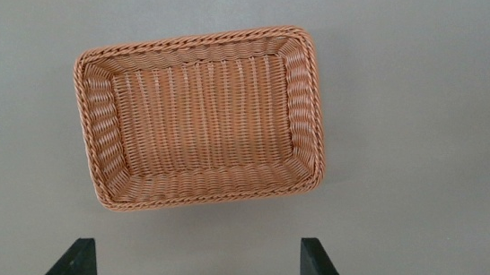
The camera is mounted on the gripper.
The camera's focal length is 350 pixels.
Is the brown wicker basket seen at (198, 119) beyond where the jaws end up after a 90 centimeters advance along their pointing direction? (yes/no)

No

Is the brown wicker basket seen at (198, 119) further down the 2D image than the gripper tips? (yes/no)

No

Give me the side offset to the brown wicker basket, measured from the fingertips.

2.6 centimeters to the left

